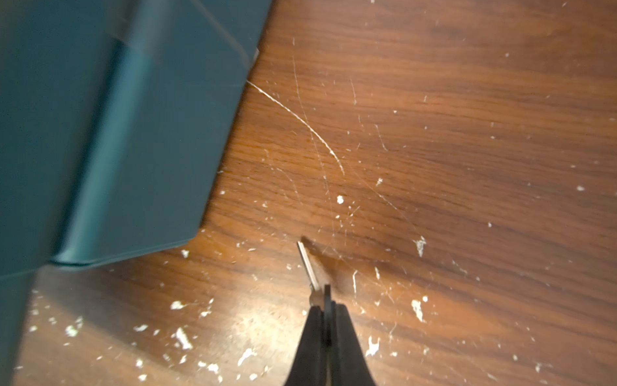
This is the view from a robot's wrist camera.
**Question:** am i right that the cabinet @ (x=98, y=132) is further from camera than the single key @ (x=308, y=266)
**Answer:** No.

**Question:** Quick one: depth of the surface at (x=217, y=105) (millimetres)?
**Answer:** Estimated at 146mm.

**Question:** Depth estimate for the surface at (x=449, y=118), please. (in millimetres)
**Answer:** It's roughly 145mm from the lens.

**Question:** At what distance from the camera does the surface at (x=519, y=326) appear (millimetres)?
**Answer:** I'd estimate 127mm.

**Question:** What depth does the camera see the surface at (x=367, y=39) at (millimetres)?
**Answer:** It's roughly 160mm from the lens.

